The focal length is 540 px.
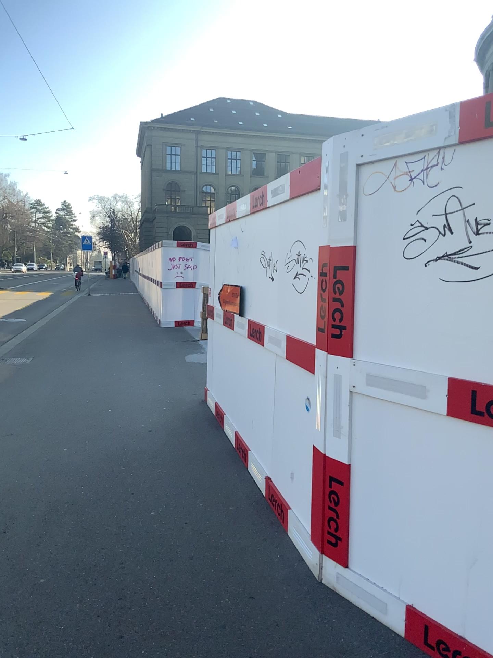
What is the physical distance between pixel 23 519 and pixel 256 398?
1687 millimetres

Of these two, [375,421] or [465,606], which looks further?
[375,421]

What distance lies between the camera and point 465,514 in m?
2.04

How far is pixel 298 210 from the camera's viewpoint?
311 centimetres

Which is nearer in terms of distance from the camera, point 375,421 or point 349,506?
point 375,421

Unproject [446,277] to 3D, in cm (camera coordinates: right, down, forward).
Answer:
(76, -17, 205)

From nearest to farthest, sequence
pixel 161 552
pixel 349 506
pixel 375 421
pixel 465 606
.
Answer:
pixel 465 606, pixel 375 421, pixel 349 506, pixel 161 552

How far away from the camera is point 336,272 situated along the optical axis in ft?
8.27

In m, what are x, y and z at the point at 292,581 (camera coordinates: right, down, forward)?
(0.23, 1.27, 2.68)

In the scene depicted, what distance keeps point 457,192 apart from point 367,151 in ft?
1.52

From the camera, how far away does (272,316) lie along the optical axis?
11.7ft

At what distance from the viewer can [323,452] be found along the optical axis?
2.62 metres

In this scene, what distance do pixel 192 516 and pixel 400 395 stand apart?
1704 millimetres

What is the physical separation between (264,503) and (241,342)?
53.6 inches

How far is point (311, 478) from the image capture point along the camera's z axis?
106 inches

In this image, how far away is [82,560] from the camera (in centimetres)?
284

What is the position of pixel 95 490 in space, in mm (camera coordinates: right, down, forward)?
(-1014, 1139, 3664)

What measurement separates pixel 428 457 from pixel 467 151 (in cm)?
117

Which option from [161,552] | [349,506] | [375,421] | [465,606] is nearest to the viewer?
[465,606]

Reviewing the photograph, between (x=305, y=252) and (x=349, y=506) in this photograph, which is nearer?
(x=349, y=506)

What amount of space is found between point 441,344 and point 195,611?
1.58 metres

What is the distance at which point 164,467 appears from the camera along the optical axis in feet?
13.5

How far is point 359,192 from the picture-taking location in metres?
2.38
